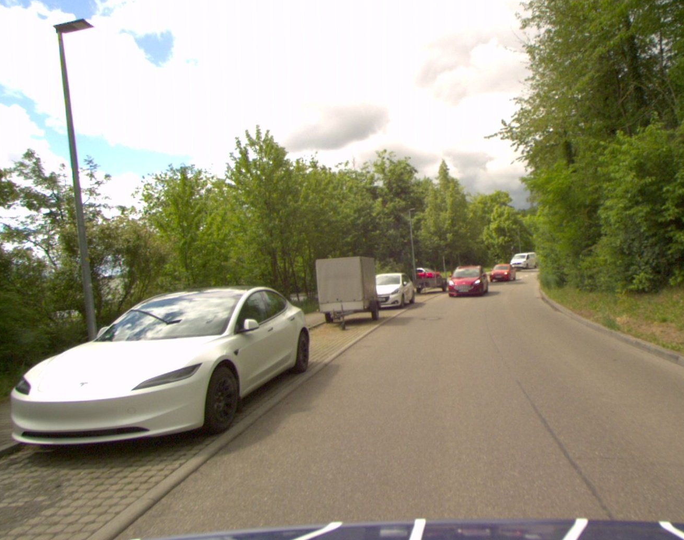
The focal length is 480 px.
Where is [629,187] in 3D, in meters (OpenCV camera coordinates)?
(5.95, -1.69, 9.02)

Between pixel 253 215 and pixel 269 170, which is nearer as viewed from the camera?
pixel 269 170

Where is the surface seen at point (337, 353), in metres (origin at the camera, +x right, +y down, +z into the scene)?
(-0.01, 1.78, 10.31)

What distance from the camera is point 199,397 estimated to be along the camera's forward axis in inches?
182

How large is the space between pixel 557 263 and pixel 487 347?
13.0m

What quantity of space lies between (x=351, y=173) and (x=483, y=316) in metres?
25.3

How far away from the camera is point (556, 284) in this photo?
68.0 feet

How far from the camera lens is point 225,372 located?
17.0 feet

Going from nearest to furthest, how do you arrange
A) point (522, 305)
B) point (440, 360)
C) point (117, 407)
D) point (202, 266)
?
point (117, 407) → point (440, 360) → point (202, 266) → point (522, 305)

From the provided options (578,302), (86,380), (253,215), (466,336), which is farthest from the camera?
(253,215)

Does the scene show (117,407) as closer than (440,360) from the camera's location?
Yes

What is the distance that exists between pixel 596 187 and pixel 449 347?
7785 mm

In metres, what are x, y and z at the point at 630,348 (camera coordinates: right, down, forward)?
(5.48, 1.48, 8.20)

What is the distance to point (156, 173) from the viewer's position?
173ft

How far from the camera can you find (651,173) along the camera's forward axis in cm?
1012

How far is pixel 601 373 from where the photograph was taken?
6.79 metres

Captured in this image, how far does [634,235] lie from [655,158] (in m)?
1.81

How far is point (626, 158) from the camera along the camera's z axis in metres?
9.98

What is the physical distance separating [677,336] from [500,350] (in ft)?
10.6

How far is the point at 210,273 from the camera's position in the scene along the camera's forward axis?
16800 millimetres

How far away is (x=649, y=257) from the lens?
9977 millimetres

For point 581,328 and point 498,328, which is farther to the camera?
point 498,328

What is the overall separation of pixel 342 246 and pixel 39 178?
16242 mm
